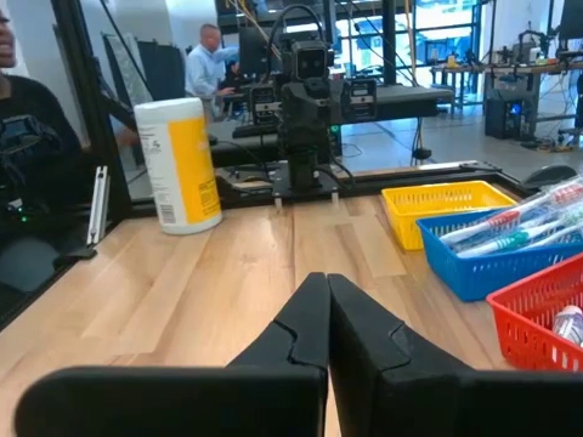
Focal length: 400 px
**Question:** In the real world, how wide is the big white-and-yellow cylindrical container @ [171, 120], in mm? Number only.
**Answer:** 99

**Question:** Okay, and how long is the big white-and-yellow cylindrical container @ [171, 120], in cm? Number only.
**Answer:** 20.9

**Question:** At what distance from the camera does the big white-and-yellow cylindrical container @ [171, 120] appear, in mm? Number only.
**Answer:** 593

